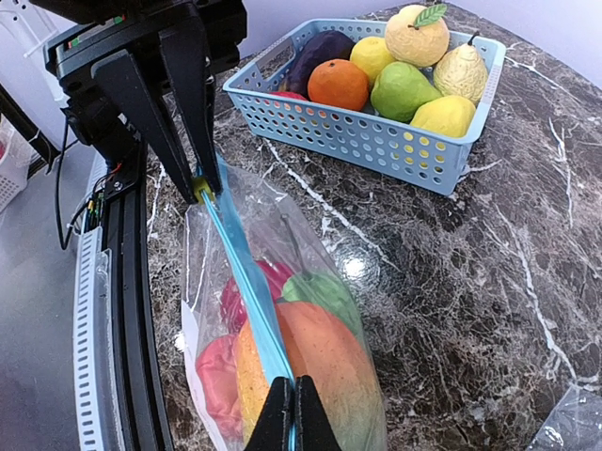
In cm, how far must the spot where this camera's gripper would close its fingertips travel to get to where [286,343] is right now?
1.8

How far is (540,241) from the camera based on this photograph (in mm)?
238

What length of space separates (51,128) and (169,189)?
0.46 m

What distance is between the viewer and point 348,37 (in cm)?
40.1

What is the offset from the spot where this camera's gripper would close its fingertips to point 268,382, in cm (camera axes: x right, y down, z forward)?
(-0.8, 0.0, 0.4)

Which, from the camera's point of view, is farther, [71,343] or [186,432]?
[71,343]

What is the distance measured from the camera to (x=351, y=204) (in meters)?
0.32

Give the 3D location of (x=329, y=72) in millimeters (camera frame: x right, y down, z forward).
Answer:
(43, -177, 343)

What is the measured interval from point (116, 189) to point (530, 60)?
2.277 feet

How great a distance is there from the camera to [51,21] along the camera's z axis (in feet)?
0.92

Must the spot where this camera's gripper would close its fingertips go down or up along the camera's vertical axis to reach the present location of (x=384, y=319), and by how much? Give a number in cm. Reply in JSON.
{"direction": "down", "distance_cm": 2.4}

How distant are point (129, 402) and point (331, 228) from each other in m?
0.27

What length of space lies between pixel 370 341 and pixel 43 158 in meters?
0.79

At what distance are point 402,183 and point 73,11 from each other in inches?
12.08

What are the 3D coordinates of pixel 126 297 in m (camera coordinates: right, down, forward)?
(-0.189, 0.081, 0.329)

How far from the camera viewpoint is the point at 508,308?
0.22 m

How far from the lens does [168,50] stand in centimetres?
11.5

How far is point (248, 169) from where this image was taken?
15.28 inches

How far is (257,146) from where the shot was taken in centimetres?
40.9

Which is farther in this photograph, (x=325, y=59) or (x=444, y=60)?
(x=325, y=59)

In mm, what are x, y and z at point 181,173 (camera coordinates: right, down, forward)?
(-49, -23, 135)

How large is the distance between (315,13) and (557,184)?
56.2 centimetres

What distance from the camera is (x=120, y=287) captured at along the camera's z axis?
13.59 inches

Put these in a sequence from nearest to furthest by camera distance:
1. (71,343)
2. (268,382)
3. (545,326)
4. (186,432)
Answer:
(268,382)
(545,326)
(186,432)
(71,343)

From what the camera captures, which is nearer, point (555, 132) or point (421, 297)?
point (421, 297)

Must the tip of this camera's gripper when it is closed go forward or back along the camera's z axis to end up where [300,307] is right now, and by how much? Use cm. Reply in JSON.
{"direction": "forward", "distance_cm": 2.8}

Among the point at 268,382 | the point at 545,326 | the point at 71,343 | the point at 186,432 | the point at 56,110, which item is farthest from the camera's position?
the point at 56,110
